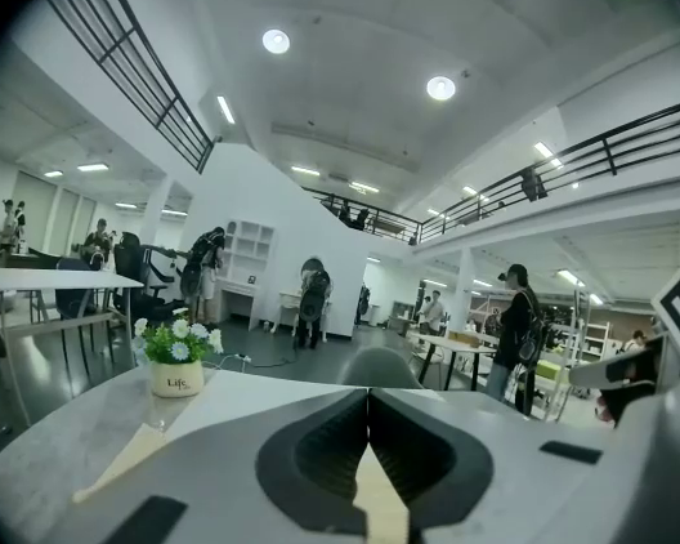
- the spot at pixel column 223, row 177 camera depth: 379 cm.
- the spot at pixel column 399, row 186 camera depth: 780 cm.
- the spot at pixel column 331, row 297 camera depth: 395 cm.
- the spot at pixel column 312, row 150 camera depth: 700 cm.
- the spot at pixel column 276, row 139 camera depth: 672 cm.
